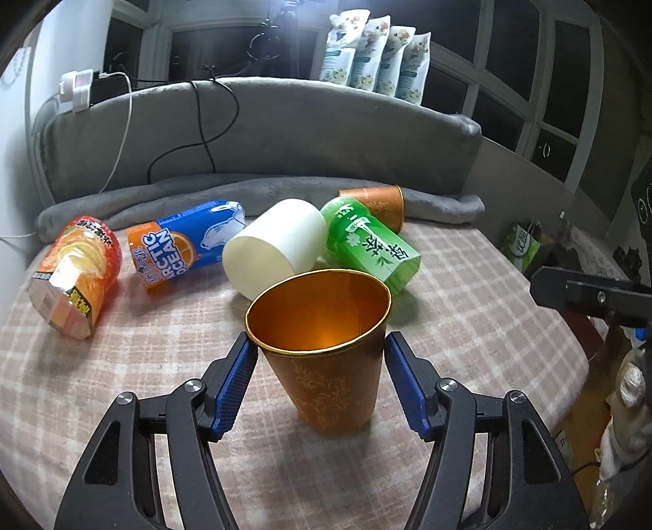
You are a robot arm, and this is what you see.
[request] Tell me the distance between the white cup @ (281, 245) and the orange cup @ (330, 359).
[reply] 113 mm.
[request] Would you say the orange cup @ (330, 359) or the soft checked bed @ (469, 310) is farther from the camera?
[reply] The soft checked bed.
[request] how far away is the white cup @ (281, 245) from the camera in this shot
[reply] 186 mm.
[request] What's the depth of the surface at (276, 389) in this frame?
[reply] 166 mm.
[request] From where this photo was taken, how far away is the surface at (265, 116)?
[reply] 293 mm.
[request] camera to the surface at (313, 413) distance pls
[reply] 121 mm.
